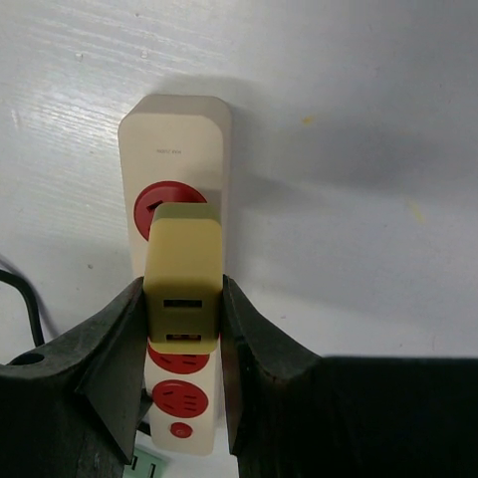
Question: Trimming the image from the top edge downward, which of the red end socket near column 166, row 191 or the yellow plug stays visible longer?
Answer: The yellow plug.

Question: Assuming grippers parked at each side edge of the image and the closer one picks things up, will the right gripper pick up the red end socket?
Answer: No.

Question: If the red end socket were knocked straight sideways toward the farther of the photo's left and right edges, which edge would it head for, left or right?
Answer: Right.

